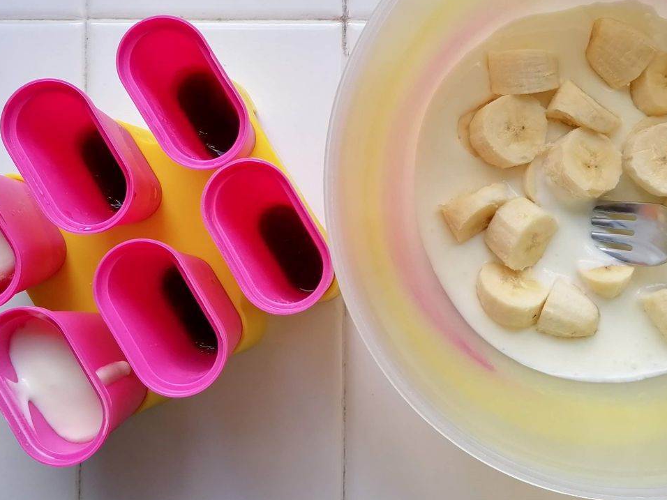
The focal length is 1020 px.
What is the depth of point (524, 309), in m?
0.416
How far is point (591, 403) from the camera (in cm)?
41.7
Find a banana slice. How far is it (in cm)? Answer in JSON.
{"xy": [508, 131], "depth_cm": 42.9}
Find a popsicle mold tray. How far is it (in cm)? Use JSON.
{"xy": [115, 241], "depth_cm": 42.1}
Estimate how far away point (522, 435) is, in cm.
39.7
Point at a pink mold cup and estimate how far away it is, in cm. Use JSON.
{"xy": [5, 214], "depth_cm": 38.7}
